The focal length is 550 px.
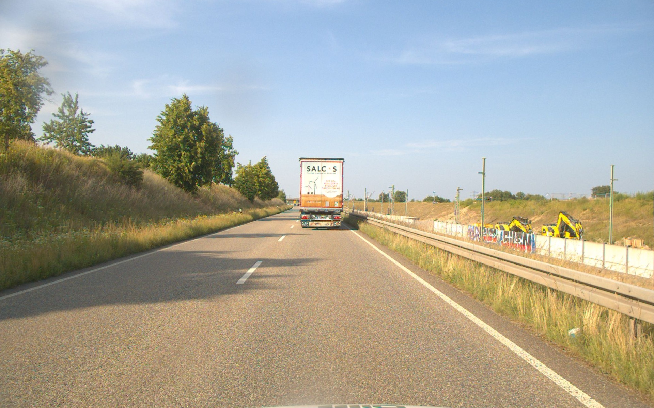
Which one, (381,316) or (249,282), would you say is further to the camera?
(249,282)

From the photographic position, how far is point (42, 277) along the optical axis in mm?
10979

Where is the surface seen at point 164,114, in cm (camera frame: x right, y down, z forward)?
(-1463, -713, 4784)

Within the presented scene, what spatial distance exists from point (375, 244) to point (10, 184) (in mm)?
12905

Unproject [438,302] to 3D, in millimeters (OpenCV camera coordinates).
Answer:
(1695, 1546, 8778)

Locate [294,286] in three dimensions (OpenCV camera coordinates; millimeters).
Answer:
(-713, 1531, 10293)

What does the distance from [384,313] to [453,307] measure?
49.1 inches

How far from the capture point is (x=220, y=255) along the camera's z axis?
16.5 m

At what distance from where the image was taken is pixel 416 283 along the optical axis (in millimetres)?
10917

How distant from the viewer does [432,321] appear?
7.38 meters

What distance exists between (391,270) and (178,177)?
36783mm

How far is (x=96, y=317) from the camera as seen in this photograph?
7.38m

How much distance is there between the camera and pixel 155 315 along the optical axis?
755cm

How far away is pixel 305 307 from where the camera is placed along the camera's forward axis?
8.31 meters

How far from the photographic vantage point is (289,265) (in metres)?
14.0

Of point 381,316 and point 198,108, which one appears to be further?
point 198,108

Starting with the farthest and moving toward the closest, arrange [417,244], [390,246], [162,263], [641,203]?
[641,203] > [390,246] > [417,244] > [162,263]

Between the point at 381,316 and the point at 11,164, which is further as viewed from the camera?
the point at 11,164

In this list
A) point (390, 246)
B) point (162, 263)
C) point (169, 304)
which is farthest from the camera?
point (390, 246)

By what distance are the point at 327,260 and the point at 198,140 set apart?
35.0 m

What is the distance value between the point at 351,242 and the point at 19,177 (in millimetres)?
12663

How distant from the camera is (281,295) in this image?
9.30 metres

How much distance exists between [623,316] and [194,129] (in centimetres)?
4586
